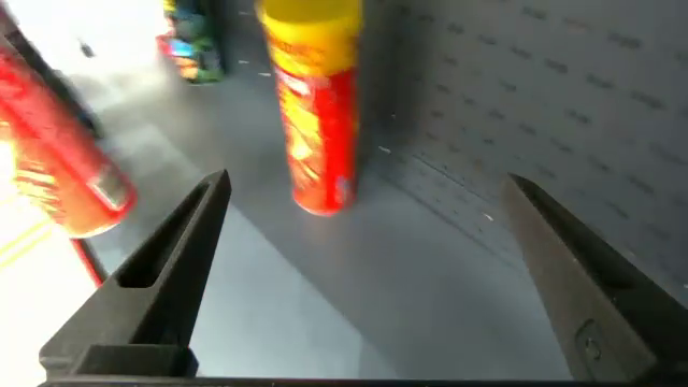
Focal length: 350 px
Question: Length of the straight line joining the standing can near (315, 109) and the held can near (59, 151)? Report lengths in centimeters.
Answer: 19.3 cm

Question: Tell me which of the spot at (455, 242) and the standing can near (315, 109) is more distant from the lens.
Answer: the spot at (455, 242)

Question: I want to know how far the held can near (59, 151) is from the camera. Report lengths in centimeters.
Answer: 26.0 cm

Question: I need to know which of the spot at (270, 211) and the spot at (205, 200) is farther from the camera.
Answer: the spot at (270, 211)

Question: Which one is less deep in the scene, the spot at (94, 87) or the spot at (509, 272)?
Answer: the spot at (509, 272)

